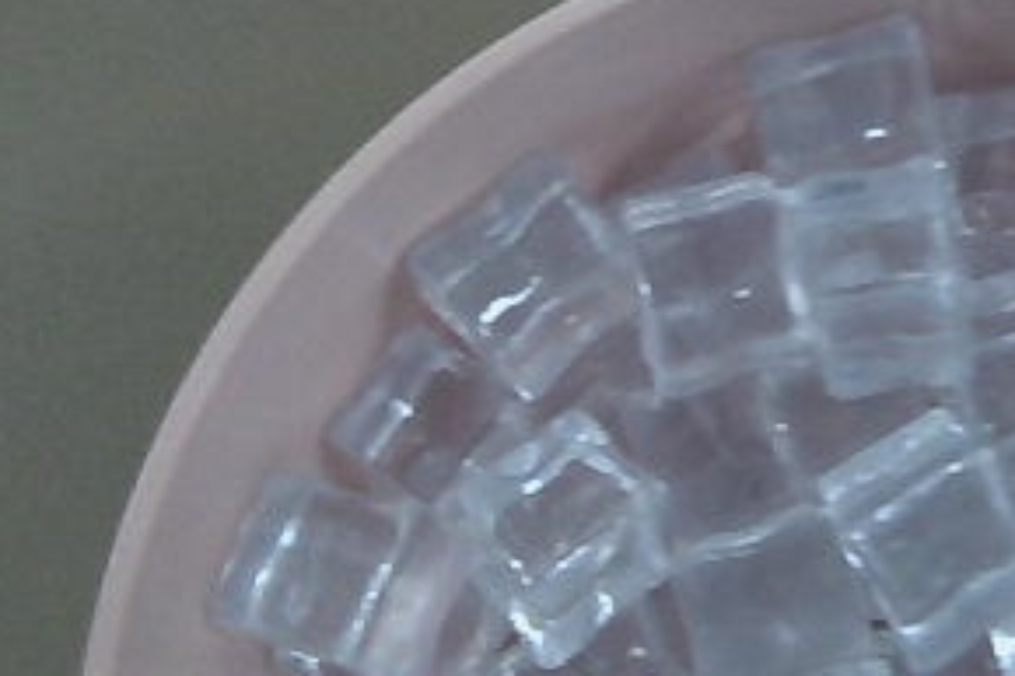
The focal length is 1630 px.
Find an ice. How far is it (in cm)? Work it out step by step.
Position in the image: (526, 274)
Edge pixels: (460, 336), (602, 217)
Apparent size = √((602 − 460)² + (336 − 217)²) = 185 px
Physical size ≈ 2.5 cm
Depth = focal length × physical size / apparent size = 1630 × 2.5 / 185 = 22.0 cm
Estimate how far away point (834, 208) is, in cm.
21.6
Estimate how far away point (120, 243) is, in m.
0.291
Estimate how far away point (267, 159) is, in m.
0.293
